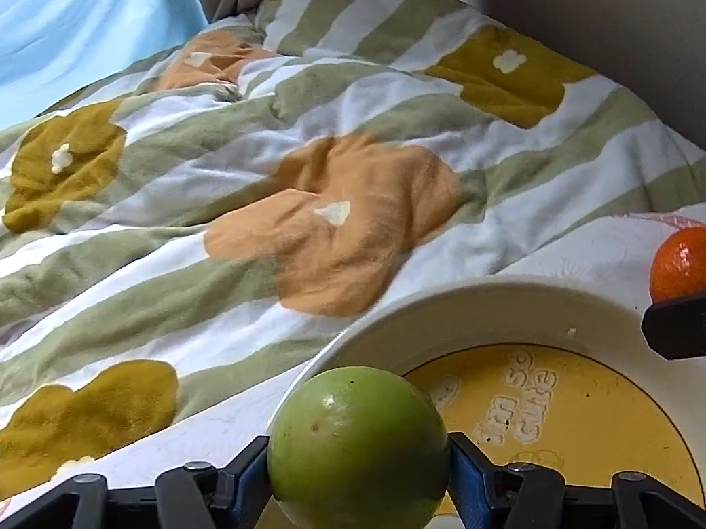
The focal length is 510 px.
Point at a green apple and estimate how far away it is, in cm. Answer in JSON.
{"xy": [359, 458], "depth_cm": 11.6}
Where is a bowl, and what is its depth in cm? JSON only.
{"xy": [512, 309], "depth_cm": 21.1}
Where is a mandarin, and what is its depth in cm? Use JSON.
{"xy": [698, 268], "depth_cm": 12.7}
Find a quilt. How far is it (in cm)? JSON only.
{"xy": [233, 187], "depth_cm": 59.1}
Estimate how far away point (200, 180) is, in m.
0.593
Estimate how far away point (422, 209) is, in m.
0.534
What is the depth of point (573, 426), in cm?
19.6
